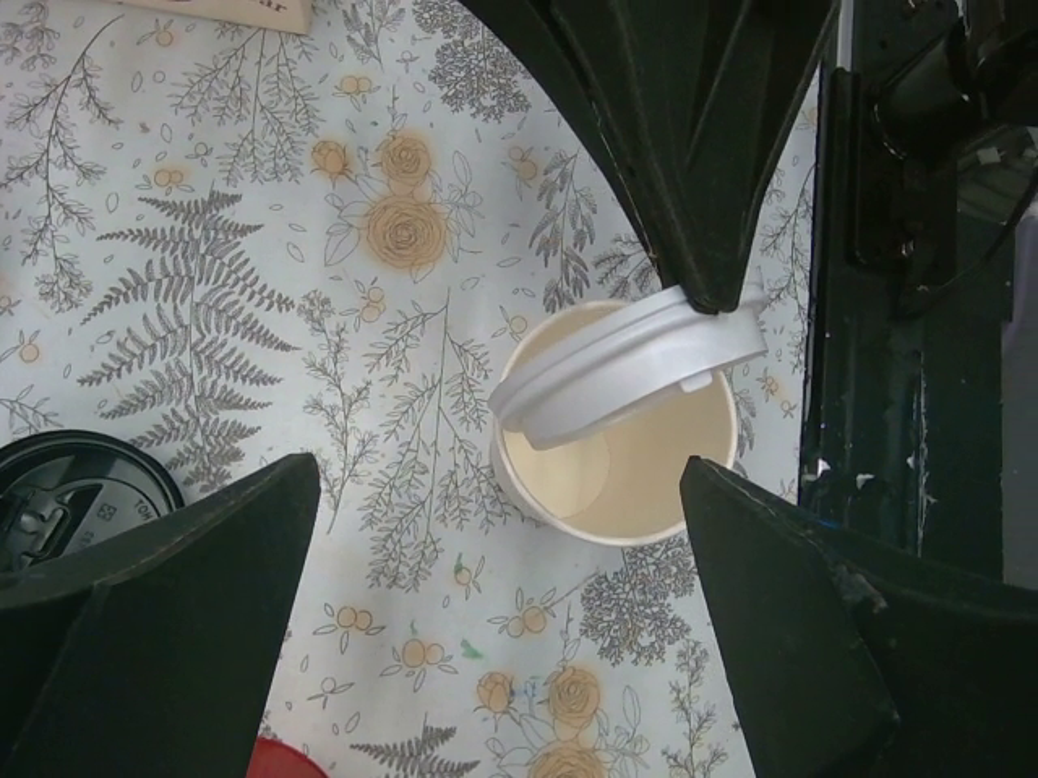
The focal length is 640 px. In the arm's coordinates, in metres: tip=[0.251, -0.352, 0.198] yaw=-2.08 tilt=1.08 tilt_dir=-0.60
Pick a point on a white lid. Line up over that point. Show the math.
White lid: at (657, 349)
Where the gripper would land: (446, 499)
Error right in the image ≈ 0.039 m
Error up in the image ≈ 0.031 m
Image right, in the arm's axes = (cos(yaw), sin(yaw)) = (cos(-2.08), sin(-2.08)) = (-0.487, -0.873)
Image up, in the arm's axes = (-sin(yaw), cos(yaw)) = (0.873, -0.487)
Move = error right * image right + error up * image up = 0.039 * (-0.487, -0.873) + 0.031 * (0.873, -0.487) = (0.008, -0.049) m
Target = tip + move = (0.251, -0.352) + (0.008, -0.049) = (0.259, -0.401) m
Length of the move = sqrt(0.008^2 + (-0.049)^2) = 0.050 m
Lined up already (within 0.02 m)? 0.050 >= 0.02, so no
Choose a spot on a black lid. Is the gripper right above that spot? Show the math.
Black lid: at (77, 487)
Where the gripper would land: (446, 499)
Error right in the image ≈ -0.164 m
Error up in the image ≈ 0.003 m
Image right, in the arm's axes = (cos(yaw), sin(yaw)) = (cos(-2.08), sin(-2.08)) = (-0.487, -0.873)
Image up, in the arm's axes = (-sin(yaw), cos(yaw)) = (0.873, -0.487)
Move = error right * image right + error up * image up = -0.164 * (-0.487, -0.873) + 0.003 * (0.873, -0.487) = (0.082, 0.142) m
Target = tip + move = (0.251, -0.352) + (0.082, 0.142) = (0.333, -0.210) m
Length of the move = sqrt(0.082^2 + 0.142^2) = 0.164 m
Lined up (within 0.02 m)? 0.164 >= 0.02, so no
